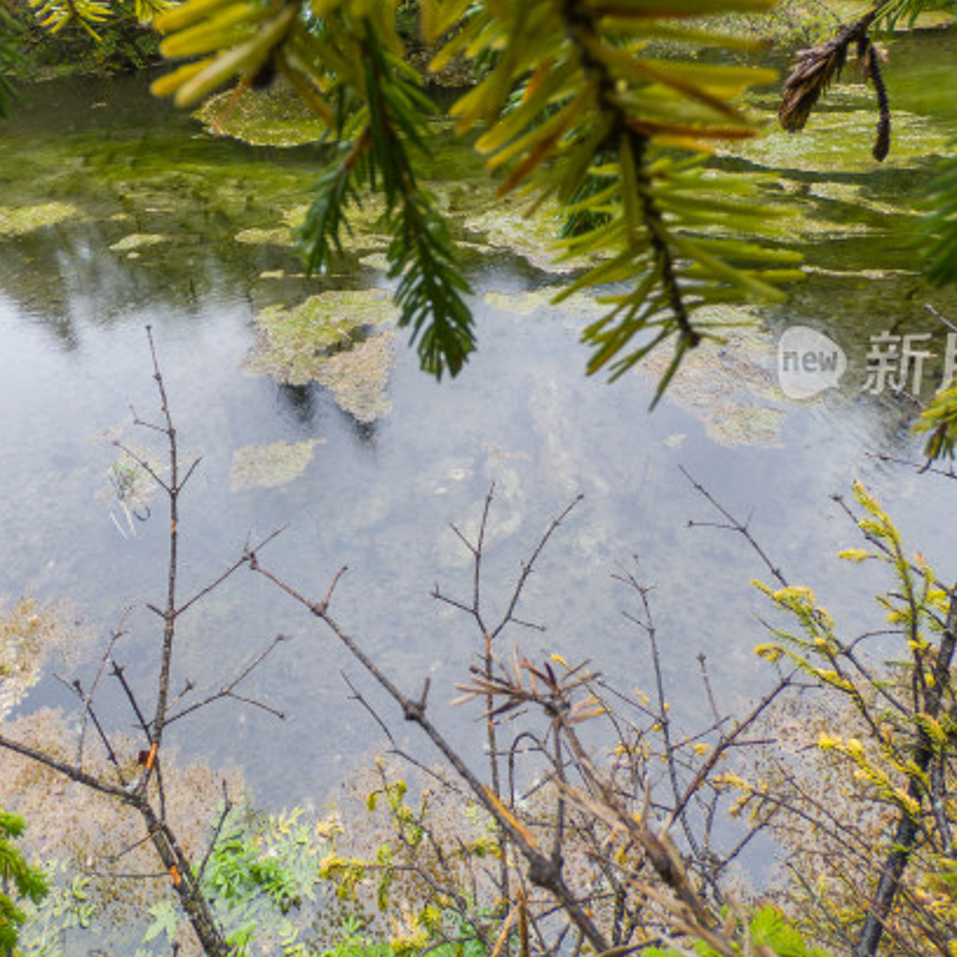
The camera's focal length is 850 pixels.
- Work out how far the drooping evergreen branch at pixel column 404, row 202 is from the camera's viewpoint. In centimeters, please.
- 29.4 centimeters
